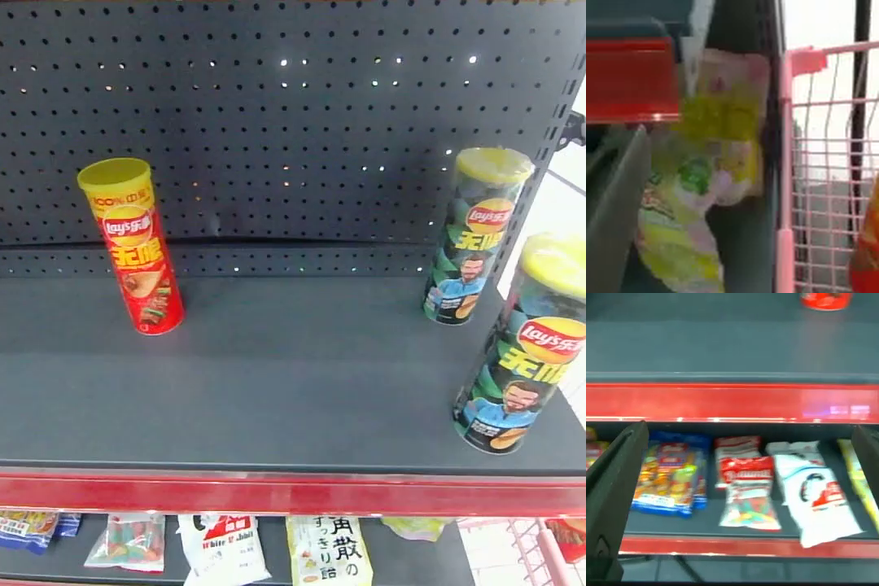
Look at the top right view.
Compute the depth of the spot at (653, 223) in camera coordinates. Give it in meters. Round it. It's roughly 0.57 m from the lens.
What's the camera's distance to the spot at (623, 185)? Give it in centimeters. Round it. Depth: 11 cm.
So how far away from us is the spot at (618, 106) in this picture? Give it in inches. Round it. About 11 in from the camera.
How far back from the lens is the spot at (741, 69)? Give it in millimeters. I'd estimate 607 mm.
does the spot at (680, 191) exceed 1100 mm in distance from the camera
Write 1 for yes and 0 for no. 0
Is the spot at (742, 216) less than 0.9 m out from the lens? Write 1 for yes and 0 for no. 1
